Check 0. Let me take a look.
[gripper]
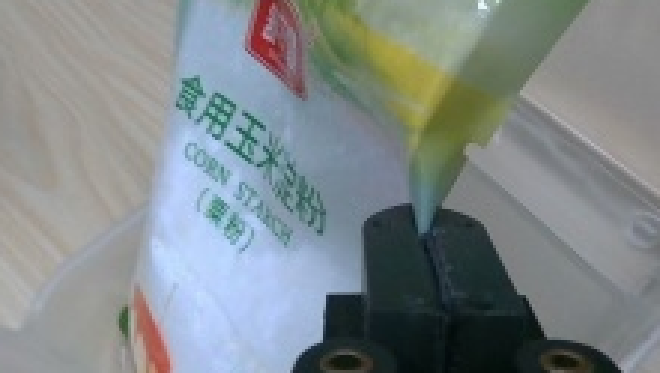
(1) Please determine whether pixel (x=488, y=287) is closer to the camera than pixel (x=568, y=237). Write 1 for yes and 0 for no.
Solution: 1
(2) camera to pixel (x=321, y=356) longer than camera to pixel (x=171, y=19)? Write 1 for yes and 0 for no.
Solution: 0
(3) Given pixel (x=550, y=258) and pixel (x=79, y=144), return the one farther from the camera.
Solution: Pixel (x=79, y=144).
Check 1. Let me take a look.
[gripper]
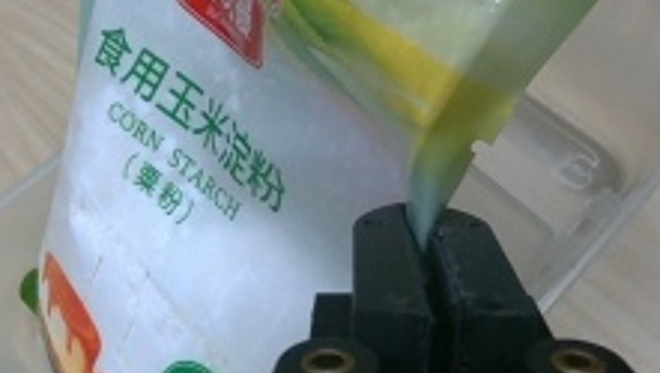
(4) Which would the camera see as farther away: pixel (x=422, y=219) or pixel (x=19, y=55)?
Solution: Pixel (x=19, y=55).
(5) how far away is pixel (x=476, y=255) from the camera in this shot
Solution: 0.091 meters.
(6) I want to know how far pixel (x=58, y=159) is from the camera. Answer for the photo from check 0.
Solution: 0.306 meters.
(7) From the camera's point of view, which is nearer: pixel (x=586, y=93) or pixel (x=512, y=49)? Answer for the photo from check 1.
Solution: Pixel (x=512, y=49).
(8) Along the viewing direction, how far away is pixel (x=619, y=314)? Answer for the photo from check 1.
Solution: 0.225 meters.
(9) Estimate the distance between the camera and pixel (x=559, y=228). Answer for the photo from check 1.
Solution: 0.241 meters.
